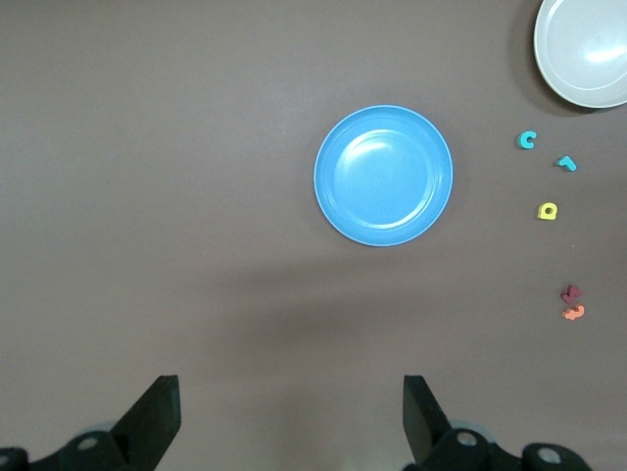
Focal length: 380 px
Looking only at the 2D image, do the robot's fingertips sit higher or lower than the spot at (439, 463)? higher
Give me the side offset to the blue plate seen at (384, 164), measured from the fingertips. 10.7 centimetres to the right
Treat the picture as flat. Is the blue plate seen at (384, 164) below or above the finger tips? above
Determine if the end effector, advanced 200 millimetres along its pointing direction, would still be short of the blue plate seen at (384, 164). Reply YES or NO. YES
